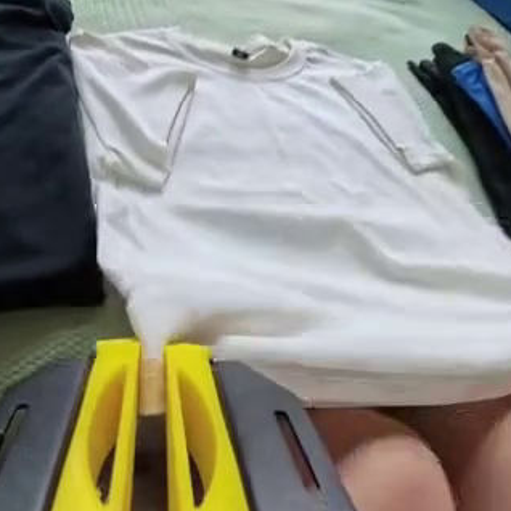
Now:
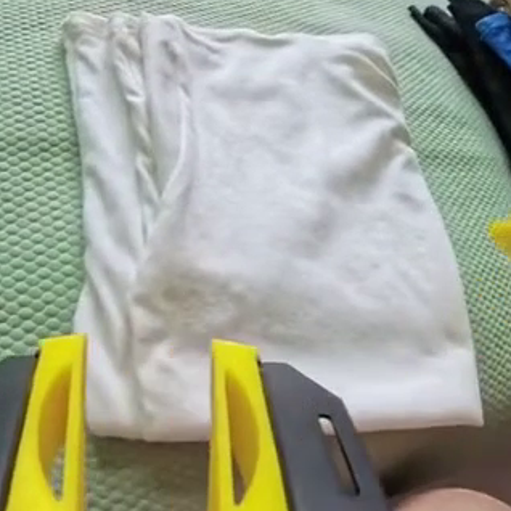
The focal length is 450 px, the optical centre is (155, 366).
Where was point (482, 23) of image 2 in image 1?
[457, 70]
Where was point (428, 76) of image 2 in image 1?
[414, 114]
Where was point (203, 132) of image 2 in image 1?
[246, 150]
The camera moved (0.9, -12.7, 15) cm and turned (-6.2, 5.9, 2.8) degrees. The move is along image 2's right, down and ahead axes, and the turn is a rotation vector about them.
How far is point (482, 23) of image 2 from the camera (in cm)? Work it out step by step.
Match in image 1: (457, 70)
Lens distortion: too large to triangulate
Depth ≈ 32.2 cm
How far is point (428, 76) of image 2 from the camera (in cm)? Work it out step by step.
Match in image 1: (414, 114)
Lens distortion: too large to triangulate
Depth ≈ 37.2 cm
